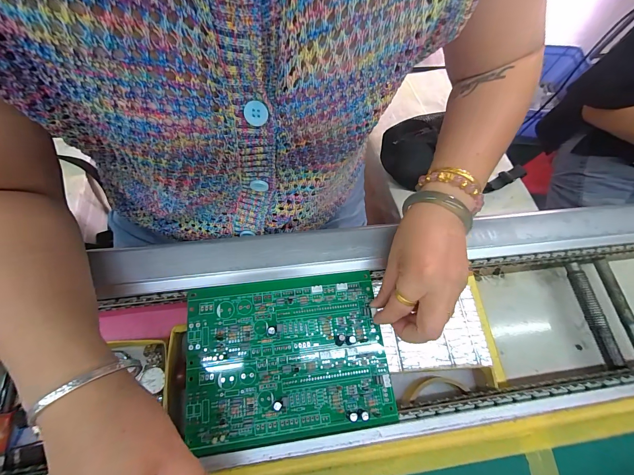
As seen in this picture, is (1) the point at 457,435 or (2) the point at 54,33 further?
(1) the point at 457,435

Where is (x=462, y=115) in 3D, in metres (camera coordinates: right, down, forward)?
(0.152, -0.127, 0.310)

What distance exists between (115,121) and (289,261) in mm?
174

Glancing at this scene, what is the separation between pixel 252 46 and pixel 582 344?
1.712 ft

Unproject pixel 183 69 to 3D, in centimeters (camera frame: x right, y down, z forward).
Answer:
(-8.2, -10.2, 17.9)

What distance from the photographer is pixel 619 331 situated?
0.381 m

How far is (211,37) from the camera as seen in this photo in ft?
0.584

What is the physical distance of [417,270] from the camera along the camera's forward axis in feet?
0.730

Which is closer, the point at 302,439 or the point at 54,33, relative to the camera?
the point at 54,33

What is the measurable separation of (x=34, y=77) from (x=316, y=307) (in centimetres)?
25.9

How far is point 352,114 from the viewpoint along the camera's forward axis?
0.759 feet

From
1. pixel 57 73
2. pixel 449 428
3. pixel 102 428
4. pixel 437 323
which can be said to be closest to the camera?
pixel 102 428

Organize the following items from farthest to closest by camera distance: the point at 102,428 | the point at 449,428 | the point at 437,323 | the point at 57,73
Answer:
the point at 449,428 > the point at 437,323 > the point at 57,73 > the point at 102,428

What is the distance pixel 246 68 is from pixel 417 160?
1.764ft

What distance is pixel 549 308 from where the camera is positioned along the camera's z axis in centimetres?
41.0

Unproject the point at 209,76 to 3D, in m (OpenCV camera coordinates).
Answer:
(-0.068, -0.102, 0.186)

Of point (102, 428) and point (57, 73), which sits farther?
point (57, 73)

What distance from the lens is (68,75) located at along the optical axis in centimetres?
16.8

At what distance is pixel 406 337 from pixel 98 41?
11.05 inches

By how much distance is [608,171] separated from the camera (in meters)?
0.643

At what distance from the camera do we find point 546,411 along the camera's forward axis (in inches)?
10.05

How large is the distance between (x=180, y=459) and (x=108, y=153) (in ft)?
0.768

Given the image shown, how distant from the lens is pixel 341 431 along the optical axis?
0.245 metres
